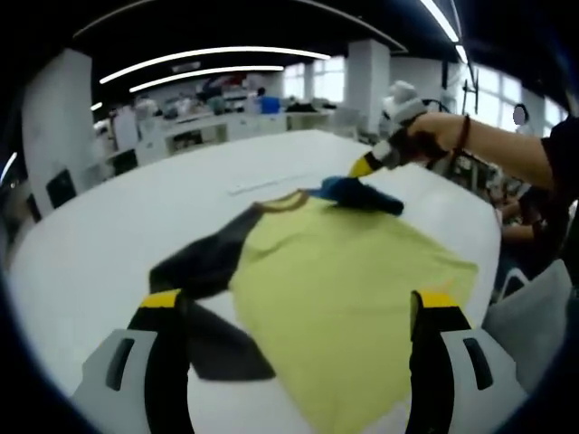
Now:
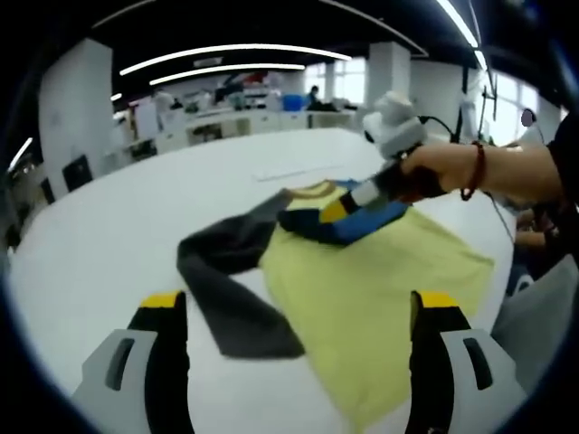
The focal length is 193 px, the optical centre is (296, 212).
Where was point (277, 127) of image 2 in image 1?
[255, 130]
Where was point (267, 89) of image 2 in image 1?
[246, 91]
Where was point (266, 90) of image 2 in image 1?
[245, 93]
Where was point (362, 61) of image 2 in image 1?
[341, 59]
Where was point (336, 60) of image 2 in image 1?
[315, 59]
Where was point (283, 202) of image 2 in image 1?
[254, 217]
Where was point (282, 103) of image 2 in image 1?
[261, 105]
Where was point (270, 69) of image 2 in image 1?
[249, 71]
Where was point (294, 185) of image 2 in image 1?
[266, 198]
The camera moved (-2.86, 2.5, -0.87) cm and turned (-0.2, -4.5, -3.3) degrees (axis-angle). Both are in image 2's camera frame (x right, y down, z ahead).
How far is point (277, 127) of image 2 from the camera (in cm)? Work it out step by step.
In image 1: (255, 130)
Lens distortion: too large to triangulate
Estimated depth ≈ 227.9 cm
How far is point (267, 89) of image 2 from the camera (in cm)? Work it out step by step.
In image 1: (246, 91)
Lens distortion: too large to triangulate
Estimated depth ≈ 535.9 cm
